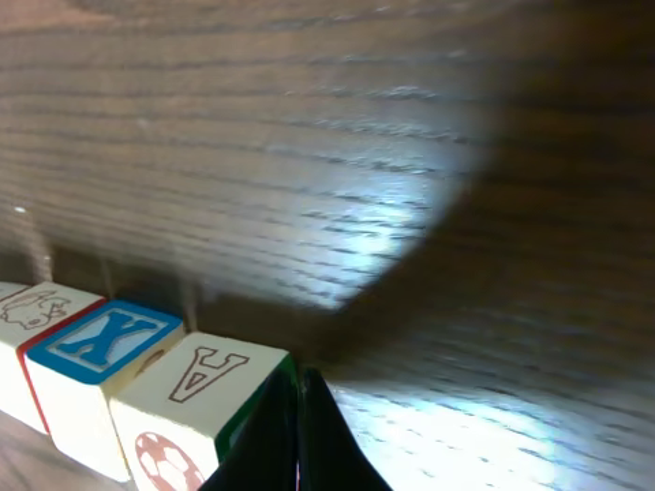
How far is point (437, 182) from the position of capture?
0.243ft

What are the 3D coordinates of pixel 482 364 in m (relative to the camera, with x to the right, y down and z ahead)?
(0.028, 0.022, 0.083)

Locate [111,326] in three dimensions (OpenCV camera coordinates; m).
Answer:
(-0.058, 0.022, 0.114)

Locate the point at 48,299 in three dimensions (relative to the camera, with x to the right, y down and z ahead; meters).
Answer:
(-0.085, 0.016, 0.127)

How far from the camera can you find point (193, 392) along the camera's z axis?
9.1 centimetres

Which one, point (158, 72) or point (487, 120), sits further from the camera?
point (158, 72)

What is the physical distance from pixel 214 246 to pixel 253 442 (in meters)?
0.051

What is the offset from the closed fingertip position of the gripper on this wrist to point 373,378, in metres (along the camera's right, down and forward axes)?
(0.018, -0.006, 0.001)

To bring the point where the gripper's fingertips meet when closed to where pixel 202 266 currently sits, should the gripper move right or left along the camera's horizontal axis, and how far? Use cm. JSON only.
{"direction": "left", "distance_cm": 2.2}

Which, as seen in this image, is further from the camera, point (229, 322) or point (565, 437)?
point (229, 322)

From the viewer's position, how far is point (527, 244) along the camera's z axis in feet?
0.235

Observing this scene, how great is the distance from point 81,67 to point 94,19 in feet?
0.041

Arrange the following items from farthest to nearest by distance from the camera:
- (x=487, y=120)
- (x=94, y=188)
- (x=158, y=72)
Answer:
(x=94, y=188) → (x=158, y=72) → (x=487, y=120)

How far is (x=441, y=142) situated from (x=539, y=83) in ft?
0.050

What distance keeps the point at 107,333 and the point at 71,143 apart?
0.051 m

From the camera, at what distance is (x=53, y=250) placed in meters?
0.134

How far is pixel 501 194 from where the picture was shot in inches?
2.77

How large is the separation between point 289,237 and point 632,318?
0.058 meters

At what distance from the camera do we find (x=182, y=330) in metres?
0.116

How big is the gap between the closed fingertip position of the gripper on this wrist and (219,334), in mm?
29

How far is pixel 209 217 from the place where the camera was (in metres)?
0.099

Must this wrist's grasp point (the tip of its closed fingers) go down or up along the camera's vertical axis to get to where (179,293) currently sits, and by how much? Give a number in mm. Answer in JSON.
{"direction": "up", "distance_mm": 22}

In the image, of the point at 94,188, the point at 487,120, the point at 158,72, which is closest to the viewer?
the point at 487,120

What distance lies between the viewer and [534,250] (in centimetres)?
7.2

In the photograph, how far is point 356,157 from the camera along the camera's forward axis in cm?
7.9

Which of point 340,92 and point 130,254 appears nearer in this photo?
point 340,92

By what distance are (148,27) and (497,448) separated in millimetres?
109
